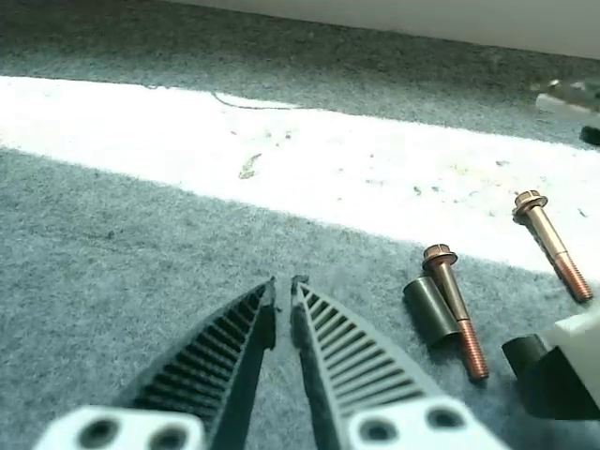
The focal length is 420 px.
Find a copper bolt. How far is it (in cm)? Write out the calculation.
Location: (530, 203)
Edges: (523, 192), (568, 286)
Apparent span = √((568 - 523)² + (286 - 192)²) = 104 px
True span ≈ 6.4 cm
Depth = focal length · true span / apparent span = 420 · 6.4 / 104 = 25.8 cm
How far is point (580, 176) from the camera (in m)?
0.310
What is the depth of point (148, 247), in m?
0.249
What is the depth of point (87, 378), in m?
0.202
